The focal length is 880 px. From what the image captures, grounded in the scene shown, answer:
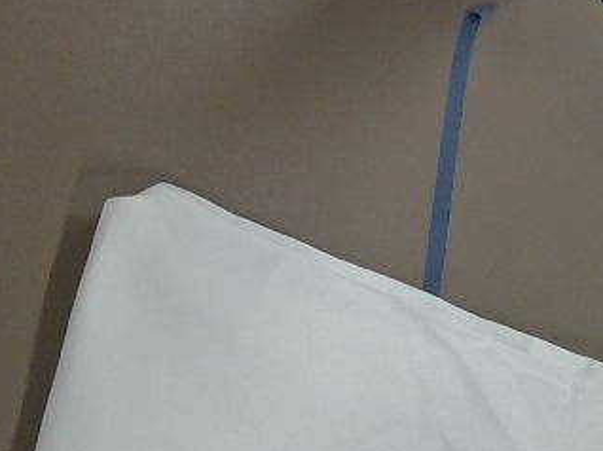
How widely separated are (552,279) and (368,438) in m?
0.135

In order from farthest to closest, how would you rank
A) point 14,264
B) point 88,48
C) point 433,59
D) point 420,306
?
point 433,59 → point 420,306 → point 88,48 → point 14,264

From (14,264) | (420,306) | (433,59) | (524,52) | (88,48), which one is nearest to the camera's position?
(14,264)

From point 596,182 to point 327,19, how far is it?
174mm

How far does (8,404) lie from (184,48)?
14.2cm

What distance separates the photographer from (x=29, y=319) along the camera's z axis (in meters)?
0.270

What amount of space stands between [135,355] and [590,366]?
0.233 m

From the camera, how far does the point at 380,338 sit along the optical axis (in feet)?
1.149

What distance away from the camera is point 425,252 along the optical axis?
0.375 meters

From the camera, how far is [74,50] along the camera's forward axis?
298 mm

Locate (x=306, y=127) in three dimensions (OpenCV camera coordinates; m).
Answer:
(0.002, -0.039, 0.351)

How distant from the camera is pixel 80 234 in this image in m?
0.286

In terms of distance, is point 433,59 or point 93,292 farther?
point 433,59

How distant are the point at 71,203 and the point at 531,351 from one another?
0.220 m

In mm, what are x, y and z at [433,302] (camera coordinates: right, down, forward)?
(55, 32, 370)

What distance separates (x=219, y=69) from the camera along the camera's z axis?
0.332m

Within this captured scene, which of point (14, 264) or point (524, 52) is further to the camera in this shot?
point (524, 52)

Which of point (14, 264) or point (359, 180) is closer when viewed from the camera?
point (14, 264)

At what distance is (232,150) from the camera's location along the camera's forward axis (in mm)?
328

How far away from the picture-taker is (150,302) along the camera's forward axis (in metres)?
0.295

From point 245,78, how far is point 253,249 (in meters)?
0.067

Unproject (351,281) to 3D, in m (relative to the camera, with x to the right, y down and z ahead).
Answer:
(0.020, 0.022, 0.348)

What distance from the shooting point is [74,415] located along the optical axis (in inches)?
10.70
